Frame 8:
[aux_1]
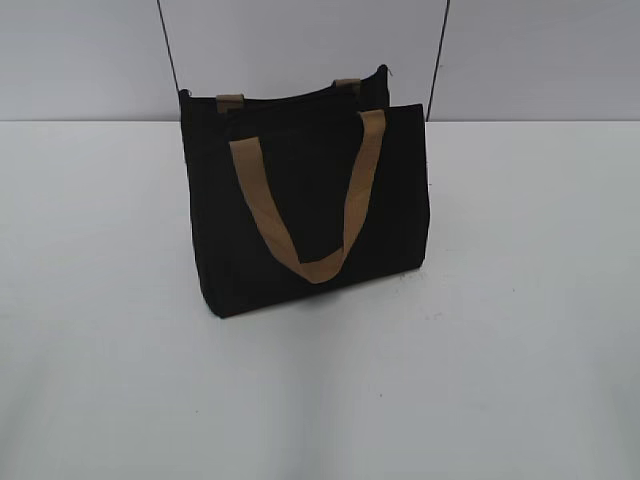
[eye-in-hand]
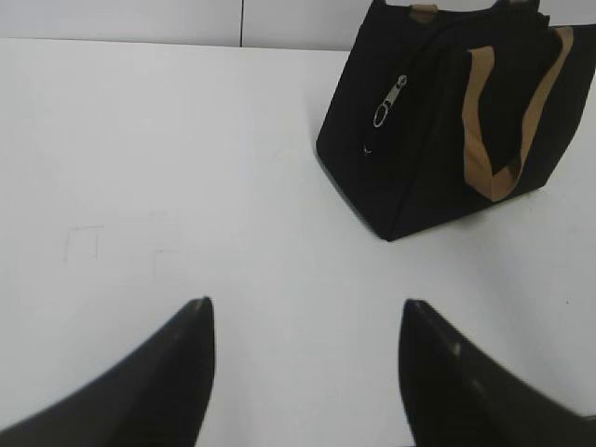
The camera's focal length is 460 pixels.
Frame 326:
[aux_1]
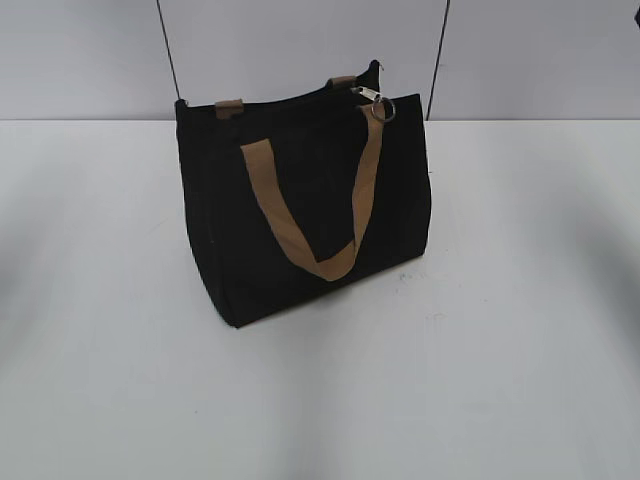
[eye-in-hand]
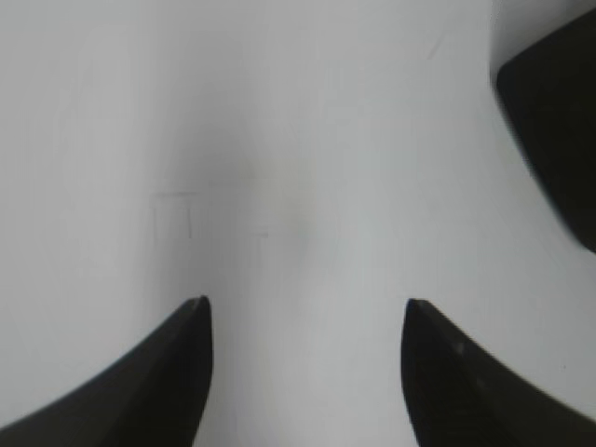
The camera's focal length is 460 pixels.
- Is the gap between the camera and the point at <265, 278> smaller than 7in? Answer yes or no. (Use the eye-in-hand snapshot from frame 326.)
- No
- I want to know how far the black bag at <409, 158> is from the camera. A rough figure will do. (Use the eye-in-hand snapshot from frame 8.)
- Maybe 15in.
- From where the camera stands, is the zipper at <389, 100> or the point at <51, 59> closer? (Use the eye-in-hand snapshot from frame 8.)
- The nearer one is the zipper at <389, 100>.
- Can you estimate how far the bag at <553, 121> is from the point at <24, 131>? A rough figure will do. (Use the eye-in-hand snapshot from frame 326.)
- It's about 15in.
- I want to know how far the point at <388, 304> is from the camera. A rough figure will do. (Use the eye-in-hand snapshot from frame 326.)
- 13in.
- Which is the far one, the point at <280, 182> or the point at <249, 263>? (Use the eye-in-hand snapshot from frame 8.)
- The point at <280, 182> is farther.
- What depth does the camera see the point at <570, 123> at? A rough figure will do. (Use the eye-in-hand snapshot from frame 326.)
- Estimated at 13in.
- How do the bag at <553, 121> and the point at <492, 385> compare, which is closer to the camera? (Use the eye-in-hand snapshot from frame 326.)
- The point at <492, 385> is nearer the lens.
